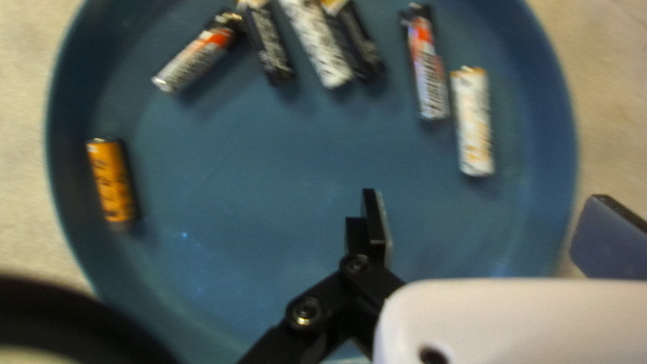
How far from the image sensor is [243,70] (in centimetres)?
17.6

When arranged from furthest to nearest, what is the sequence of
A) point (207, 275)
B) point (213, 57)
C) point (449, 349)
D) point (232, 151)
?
point (207, 275)
point (232, 151)
point (213, 57)
point (449, 349)

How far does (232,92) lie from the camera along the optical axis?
0.590ft

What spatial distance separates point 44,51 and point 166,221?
106mm

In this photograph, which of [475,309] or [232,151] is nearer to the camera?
[475,309]

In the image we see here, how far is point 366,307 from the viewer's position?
9.4 centimetres

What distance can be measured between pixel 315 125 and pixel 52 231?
168 millimetres

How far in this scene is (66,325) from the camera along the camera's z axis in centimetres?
22.7

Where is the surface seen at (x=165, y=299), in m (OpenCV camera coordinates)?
(-0.092, 0.073, 0.213)

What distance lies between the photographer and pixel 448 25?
0.545 ft

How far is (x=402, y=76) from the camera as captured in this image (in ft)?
0.572

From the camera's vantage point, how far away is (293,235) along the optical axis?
0.661 feet

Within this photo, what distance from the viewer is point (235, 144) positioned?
18.8 cm

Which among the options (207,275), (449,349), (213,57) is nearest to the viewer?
(449,349)

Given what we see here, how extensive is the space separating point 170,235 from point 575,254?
0.652ft

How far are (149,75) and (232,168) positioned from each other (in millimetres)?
62

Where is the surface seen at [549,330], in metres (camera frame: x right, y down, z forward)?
(0.042, 0.028, 0.066)

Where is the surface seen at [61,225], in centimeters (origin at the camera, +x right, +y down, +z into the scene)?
(-13.0, 2.4, 17.9)

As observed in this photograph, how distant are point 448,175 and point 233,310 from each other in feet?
0.487

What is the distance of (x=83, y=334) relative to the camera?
0.228 m

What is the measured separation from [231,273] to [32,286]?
127 millimetres

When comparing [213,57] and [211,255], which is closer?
[213,57]

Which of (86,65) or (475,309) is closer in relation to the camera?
(475,309)
